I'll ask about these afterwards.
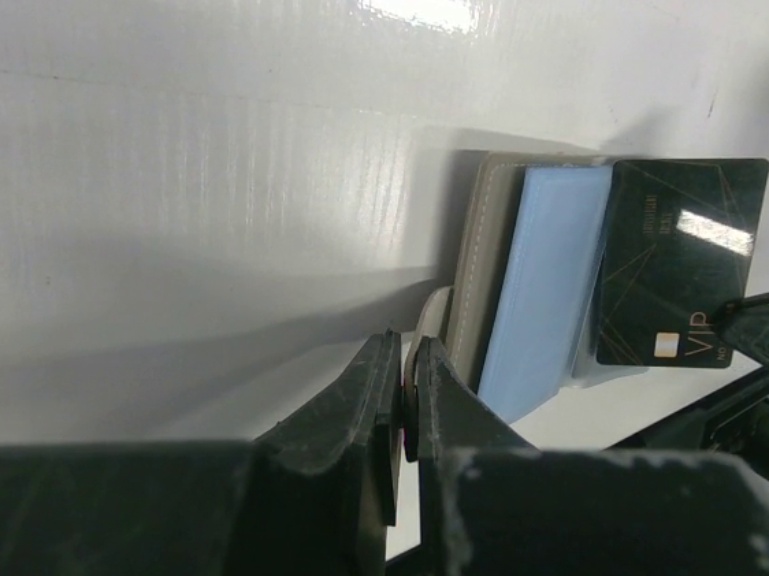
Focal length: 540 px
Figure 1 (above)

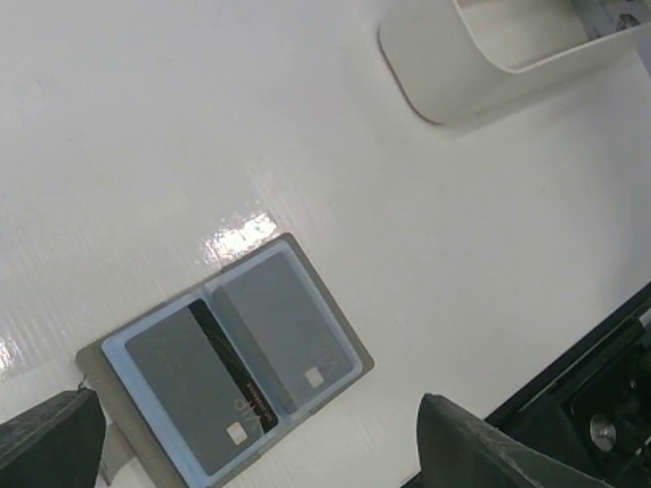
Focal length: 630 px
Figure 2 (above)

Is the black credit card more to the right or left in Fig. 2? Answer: left
